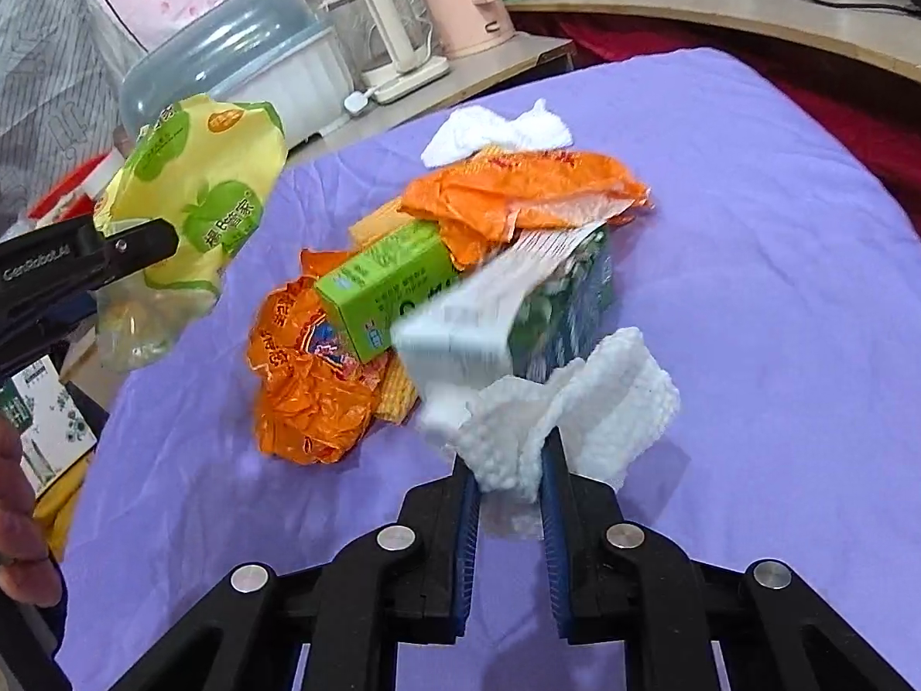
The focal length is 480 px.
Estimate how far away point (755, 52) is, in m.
0.506
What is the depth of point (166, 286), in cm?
18.5
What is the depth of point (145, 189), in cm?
18.6
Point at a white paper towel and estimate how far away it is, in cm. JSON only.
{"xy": [570, 404], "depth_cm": 11.4}
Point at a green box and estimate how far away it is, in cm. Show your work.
Pixel: (392, 288)
Opposite edges: (331, 324), (450, 255)
Span in the image = sqrt((450 - 331)^2 + (324 - 255)^2) = 138 px
Actual span: about 6.5 cm
Depth = focal length * actual span / span in the image = 480 * 6.5 / 138 = 22.6 cm
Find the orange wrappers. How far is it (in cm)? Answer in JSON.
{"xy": [315, 381], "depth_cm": 23.2}
